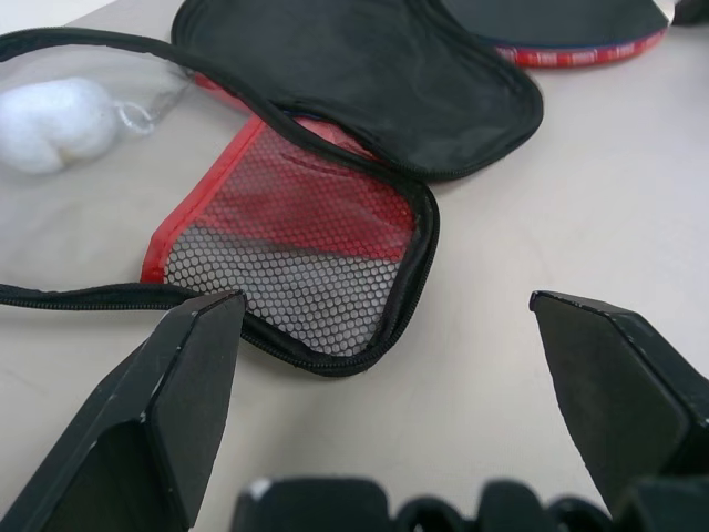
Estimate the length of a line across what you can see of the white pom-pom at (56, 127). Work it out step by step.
Actual size ≈ 3.9 cm
Edges: (50, 82), (63, 168)
Size in the image = √((63 − 50)² + (168 − 82)²) = 87 px
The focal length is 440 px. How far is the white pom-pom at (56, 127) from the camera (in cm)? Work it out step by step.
Depth = focal length × actual size / size in the image = 440 × 3.9 / 87 = 19.7 cm
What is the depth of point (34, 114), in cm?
19.5
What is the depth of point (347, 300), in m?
0.167
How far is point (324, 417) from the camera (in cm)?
14.0
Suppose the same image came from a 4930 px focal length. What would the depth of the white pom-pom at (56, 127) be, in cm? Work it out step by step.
Depth = focal length × actual size / size in the image = 4930 × 3.9 / 87 = 221.0 cm
